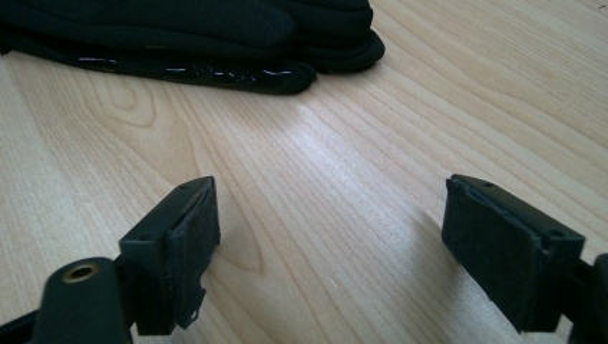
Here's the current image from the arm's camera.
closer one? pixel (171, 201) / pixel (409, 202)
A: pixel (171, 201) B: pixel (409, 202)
A: pixel (171, 201)
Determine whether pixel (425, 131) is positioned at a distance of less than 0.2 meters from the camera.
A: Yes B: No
A: Yes
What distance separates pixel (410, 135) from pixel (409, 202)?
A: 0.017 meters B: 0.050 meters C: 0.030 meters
C: 0.030 meters
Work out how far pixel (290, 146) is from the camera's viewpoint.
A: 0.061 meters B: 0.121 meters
B: 0.121 meters
